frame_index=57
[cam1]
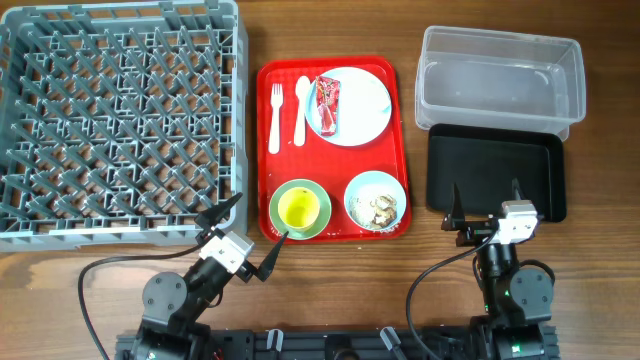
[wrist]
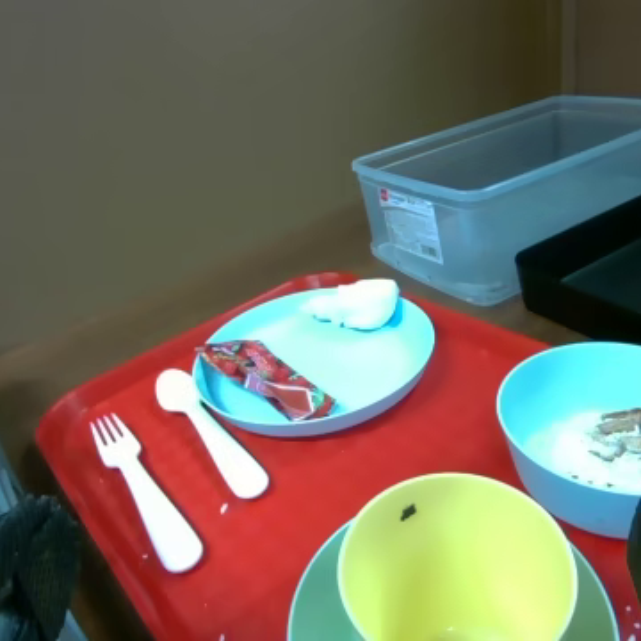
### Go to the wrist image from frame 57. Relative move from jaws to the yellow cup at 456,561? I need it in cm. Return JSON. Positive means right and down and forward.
{"right_cm": 4.1, "down_cm": 11.2, "forward_cm": 9.2}

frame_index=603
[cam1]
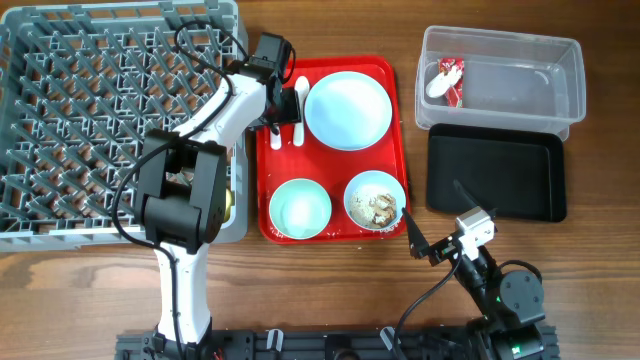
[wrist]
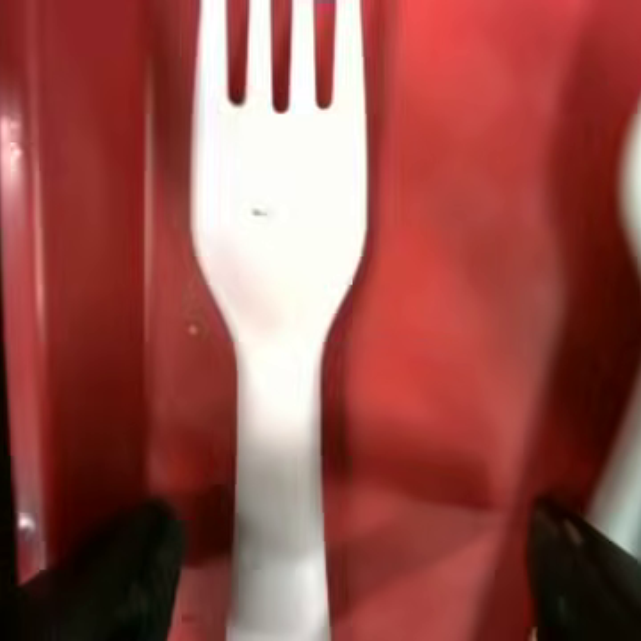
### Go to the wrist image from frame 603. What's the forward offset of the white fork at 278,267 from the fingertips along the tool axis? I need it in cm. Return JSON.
{"value_cm": 0.9}

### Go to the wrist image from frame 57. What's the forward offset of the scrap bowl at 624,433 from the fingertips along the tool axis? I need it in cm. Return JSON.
{"value_cm": 19.3}

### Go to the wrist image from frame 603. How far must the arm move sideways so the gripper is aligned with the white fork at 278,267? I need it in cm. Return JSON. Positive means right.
{"right_cm": -1.0}

